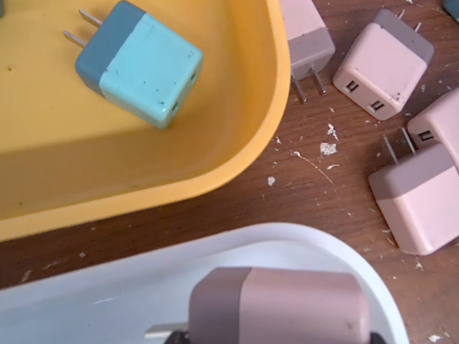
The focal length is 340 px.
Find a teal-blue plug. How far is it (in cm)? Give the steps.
Position in the image: (138, 63)
Edges: (104, 97), (156, 19)
Span in pixels = sqrt((156 - 104)^2 + (97 - 19)^2) = 94 px
Real span ≈ 4.2 cm
Depth = focal length * real span / span in pixels = 340 * 4.2 / 94 = 15.2 cm
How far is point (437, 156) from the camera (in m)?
0.185
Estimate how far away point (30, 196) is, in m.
0.162
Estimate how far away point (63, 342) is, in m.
0.152
